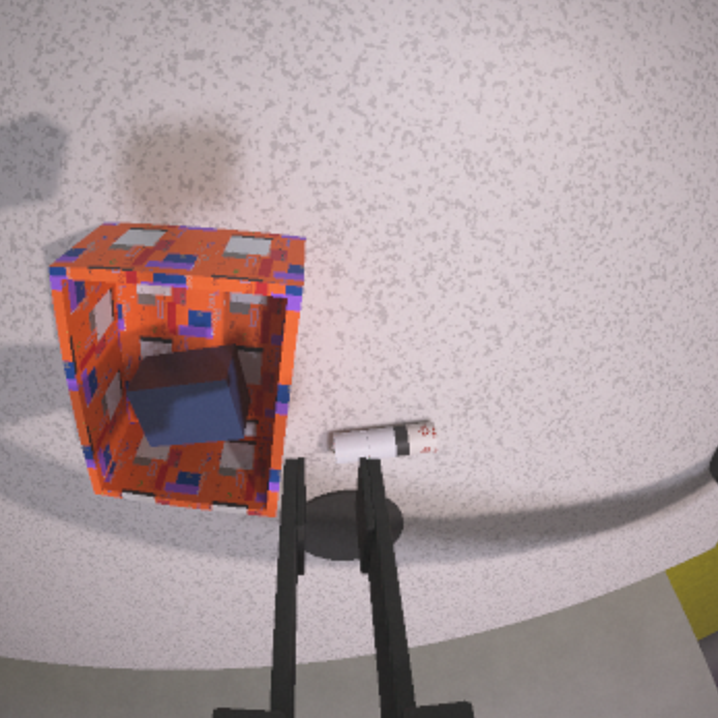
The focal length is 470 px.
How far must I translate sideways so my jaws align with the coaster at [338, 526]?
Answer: Right: 1.2cm
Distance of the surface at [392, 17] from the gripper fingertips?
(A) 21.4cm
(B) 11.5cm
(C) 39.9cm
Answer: (A)
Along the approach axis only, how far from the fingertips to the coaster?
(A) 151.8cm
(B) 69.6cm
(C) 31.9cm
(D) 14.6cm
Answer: (D)
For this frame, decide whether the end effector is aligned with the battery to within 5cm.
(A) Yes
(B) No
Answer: (B)
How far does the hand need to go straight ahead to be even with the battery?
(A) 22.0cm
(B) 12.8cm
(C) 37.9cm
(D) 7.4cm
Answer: (B)
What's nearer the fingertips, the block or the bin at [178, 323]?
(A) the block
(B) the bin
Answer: (A)
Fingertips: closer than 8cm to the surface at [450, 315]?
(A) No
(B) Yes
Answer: (A)
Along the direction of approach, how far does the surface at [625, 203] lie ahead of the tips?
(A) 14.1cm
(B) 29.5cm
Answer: (A)
